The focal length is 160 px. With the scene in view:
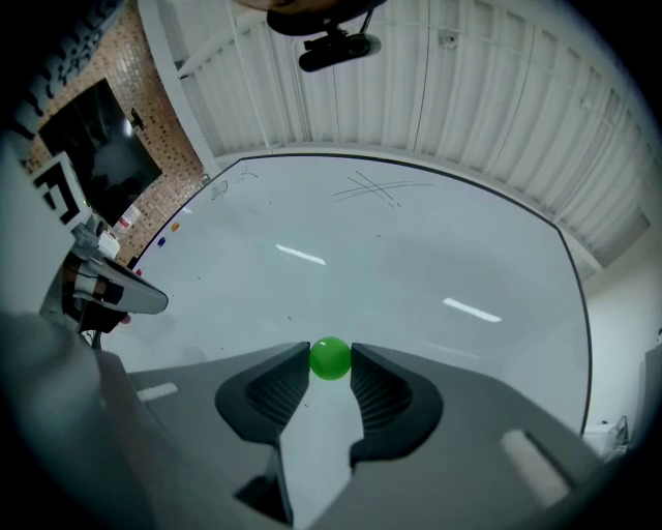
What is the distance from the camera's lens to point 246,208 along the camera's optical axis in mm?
324

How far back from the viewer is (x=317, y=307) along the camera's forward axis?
0.185m

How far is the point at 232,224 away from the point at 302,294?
0.241 metres

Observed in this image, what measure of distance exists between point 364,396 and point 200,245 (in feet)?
1.252

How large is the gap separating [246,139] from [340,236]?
8.557ft

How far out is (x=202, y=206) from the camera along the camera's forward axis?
377 millimetres

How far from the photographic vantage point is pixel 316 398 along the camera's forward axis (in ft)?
0.427

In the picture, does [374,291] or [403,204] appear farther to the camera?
[403,204]

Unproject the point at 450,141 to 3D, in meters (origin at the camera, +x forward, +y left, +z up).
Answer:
(1.077, -1.164, 1.201)

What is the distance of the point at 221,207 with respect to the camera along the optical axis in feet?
1.139

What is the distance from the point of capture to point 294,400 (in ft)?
0.258

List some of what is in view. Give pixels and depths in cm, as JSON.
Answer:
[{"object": "round green magnet", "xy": [331, 358], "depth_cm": 9.9}]

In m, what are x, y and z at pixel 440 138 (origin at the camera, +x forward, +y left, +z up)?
(1.098, -1.056, 1.225)

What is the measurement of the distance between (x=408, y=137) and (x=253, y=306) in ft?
6.147

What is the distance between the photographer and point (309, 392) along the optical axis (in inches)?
5.25

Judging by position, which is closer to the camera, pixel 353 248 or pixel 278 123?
pixel 353 248

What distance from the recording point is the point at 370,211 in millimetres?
272

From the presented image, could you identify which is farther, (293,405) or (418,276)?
(418,276)
